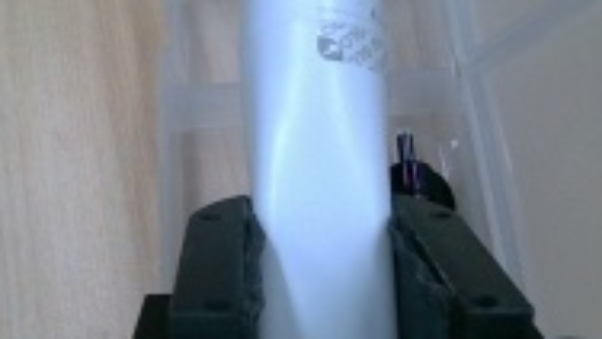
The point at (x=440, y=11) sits 20.0 cm from the camera.
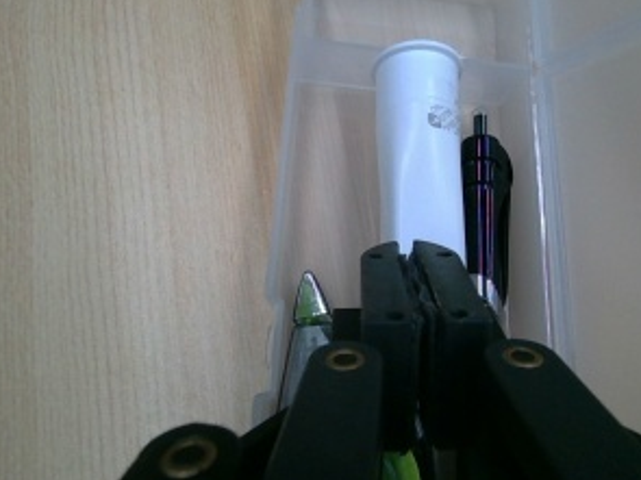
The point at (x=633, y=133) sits 15.4 cm from the camera.
